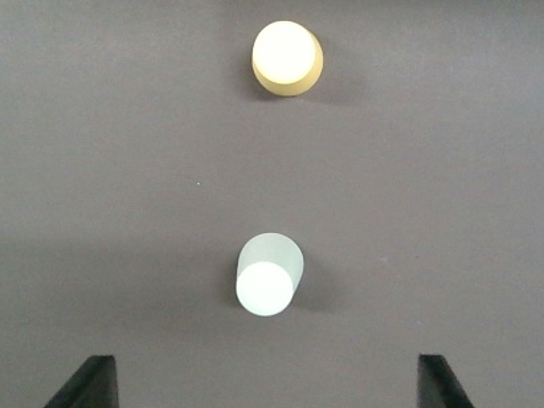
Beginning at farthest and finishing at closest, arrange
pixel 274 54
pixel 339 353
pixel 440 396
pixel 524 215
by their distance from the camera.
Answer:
pixel 339 353
pixel 524 215
pixel 274 54
pixel 440 396

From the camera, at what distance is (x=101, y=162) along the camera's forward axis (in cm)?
58.4

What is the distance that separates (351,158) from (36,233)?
374 mm

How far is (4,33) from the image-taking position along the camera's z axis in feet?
1.86

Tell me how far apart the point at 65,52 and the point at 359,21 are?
0.32 m

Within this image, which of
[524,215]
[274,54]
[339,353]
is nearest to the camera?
[274,54]

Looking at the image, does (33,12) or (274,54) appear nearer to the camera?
(274,54)

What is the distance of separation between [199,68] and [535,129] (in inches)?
14.65

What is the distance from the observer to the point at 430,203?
56.6 centimetres

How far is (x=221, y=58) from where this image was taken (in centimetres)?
55.4

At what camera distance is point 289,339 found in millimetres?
607

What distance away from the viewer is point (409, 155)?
55.8cm

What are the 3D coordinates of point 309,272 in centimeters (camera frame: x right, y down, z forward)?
(4.3, 7.8, 59.1)

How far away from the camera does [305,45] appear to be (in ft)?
1.51

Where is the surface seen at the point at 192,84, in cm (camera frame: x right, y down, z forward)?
(-8.7, -13.1, 56.1)

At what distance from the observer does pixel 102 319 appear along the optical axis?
61.9cm

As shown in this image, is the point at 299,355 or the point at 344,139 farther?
the point at 299,355

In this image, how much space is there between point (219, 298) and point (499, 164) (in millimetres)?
352

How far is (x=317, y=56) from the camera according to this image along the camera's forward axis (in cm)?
49.8

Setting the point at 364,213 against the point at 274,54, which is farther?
the point at 364,213

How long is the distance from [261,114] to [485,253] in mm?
296

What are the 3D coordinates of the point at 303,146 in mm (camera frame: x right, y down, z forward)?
(35, -64, 565)

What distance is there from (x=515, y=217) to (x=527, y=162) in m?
0.06
